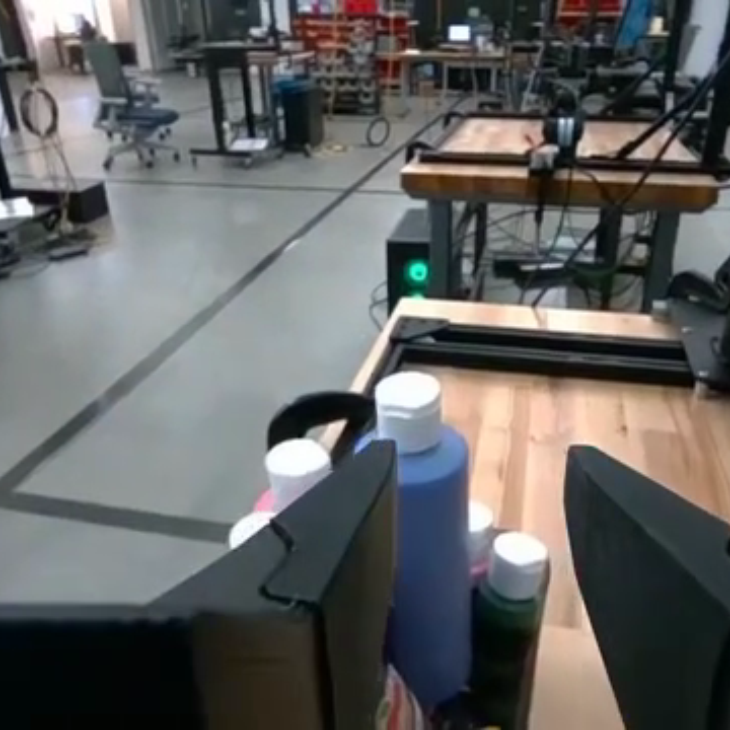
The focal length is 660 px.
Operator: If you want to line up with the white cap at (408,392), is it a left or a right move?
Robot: left
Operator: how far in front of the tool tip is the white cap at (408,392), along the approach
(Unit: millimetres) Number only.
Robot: 159
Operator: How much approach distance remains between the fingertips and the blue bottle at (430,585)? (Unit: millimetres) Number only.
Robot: 148
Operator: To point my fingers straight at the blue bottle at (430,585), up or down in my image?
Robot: down
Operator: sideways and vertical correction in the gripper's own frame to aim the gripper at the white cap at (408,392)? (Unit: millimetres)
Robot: left by 17, then down by 47
